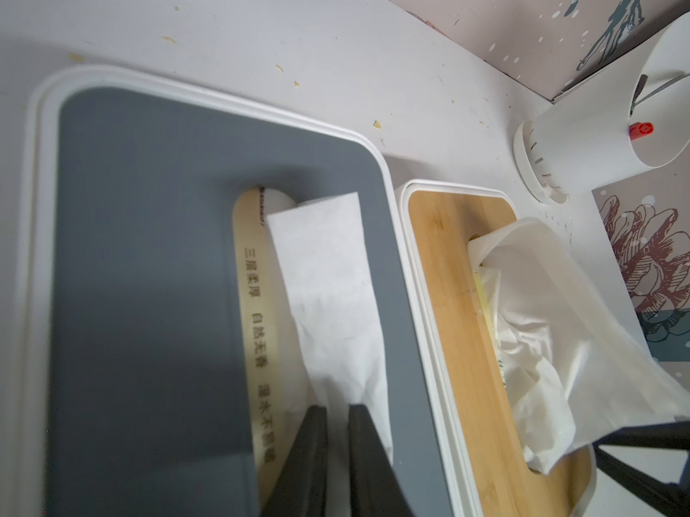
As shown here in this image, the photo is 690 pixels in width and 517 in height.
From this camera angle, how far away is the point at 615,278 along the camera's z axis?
1.680ft

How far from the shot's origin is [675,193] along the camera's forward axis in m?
0.534

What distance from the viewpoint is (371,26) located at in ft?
0.909

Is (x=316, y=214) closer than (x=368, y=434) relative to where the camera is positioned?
No

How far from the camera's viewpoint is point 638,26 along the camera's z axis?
528 millimetres

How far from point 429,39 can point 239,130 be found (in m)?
0.328

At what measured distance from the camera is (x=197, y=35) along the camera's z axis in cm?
16.8

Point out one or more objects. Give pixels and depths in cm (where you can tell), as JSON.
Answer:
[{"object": "bamboo-lidded tissue box", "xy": [445, 277], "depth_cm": 15.2}, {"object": "flat white tissue sheet", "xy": [324, 291]}, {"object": "grey-lidded tissue box", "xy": [131, 269], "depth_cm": 8.7}]

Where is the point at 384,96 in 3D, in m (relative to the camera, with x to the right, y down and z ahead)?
(0.035, -0.137, 0.260)

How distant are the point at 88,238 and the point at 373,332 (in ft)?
0.315

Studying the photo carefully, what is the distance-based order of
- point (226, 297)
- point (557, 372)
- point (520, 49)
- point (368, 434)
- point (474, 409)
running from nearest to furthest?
point (368, 434) → point (226, 297) → point (474, 409) → point (557, 372) → point (520, 49)

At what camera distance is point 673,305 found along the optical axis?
547 mm

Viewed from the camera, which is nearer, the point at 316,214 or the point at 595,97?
the point at 316,214

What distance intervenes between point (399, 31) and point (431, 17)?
4.65 inches

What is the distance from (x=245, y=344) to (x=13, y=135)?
0.120 m

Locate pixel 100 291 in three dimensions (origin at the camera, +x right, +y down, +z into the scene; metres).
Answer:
(-0.073, 0.009, 0.086)

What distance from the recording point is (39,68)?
0.121 meters

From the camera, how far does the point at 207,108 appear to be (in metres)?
0.114
